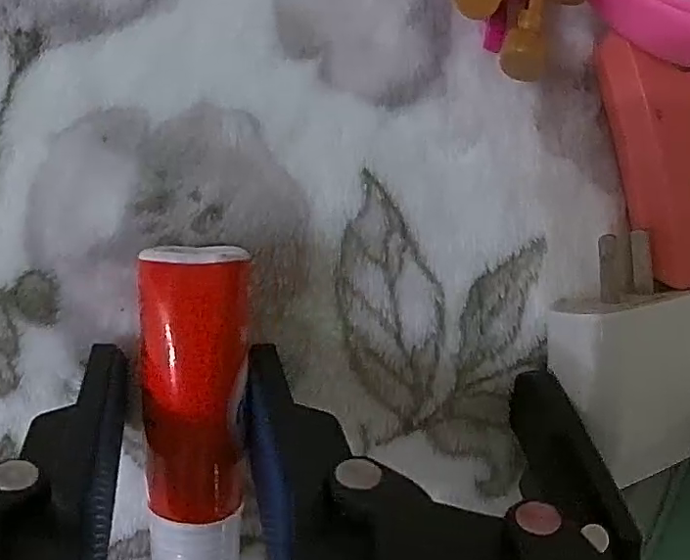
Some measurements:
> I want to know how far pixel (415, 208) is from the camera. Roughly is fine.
About 0.14 m
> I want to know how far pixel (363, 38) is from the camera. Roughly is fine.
About 0.13 m
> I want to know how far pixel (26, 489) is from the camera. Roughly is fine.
About 0.07 m
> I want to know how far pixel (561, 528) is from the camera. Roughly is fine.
About 0.08 m
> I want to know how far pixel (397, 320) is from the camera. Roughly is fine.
About 0.14 m
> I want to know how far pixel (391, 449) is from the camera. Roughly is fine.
About 0.14 m
